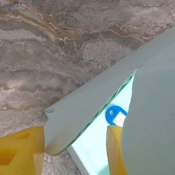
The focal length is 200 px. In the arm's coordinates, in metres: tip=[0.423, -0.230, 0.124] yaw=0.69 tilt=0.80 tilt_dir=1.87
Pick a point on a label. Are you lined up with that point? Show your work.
Label: pixel (114, 114)
Going straight down, the gripper lands at: (35, 129)
Gap right in the image ≈ 0.085 m
Gap up in the image ≈ 0.014 m
Image right, in the arm's axes = (cos(yaw), sin(yaw)) = (cos(0.69), sin(0.69)) = (0.771, 0.637)
Image up, in the arm's axes = (-sin(yaw), cos(yaw)) = (-0.637, 0.771)
Move = gap right × image right + gap up × image up = 0.085 × (0.771, 0.637) + 0.014 × (-0.637, 0.771) = (0.057, 0.065) m
Target = tip + move = (0.423, -0.230) + (0.057, 0.065) = (0.480, -0.165) m
Distance to move = √(0.057² + 0.065²) = 0.086 m
Lined up (within 0.02 m)? 0.086 ≥ 0.02, so no
